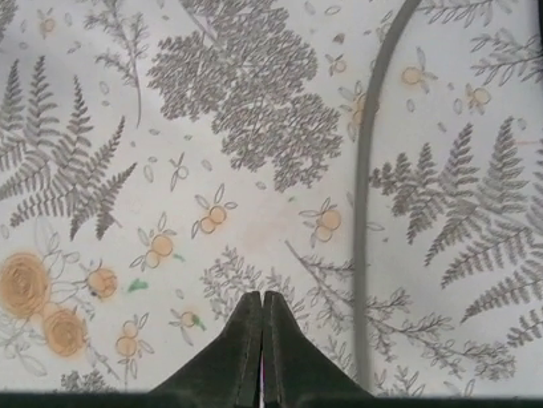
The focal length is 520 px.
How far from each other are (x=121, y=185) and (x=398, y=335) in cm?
17.2

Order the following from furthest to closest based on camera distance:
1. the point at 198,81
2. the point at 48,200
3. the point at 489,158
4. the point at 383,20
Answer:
the point at 48,200 → the point at 198,81 → the point at 383,20 → the point at 489,158

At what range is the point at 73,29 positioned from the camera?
1.041 feet

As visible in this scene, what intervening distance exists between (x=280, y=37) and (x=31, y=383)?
247mm

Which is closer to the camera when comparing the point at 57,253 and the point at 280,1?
the point at 280,1

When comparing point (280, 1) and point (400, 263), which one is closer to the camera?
point (400, 263)

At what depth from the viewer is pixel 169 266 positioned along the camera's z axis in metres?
0.285

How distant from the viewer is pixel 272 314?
0.393ft

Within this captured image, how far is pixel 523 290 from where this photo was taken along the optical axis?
9.15 inches

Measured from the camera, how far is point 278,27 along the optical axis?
279 millimetres

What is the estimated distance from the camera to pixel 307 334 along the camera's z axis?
0.851 feet

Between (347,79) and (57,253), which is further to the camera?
(57,253)

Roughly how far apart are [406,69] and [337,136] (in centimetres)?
4.5

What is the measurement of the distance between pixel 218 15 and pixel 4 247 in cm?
19.0

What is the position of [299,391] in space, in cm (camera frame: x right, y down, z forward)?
(0.4, 2.8, 7.8)

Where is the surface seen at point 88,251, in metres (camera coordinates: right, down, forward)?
(-0.107, 0.028, 0.301)

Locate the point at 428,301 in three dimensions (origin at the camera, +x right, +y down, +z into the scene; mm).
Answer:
(74, 46, 244)

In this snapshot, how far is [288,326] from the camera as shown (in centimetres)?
11.2

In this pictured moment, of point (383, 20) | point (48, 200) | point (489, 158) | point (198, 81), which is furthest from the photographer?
point (48, 200)

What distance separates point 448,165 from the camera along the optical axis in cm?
24.7

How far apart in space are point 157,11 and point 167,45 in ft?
0.072

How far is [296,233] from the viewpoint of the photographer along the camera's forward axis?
0.266 metres

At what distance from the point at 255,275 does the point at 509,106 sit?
0.478ft
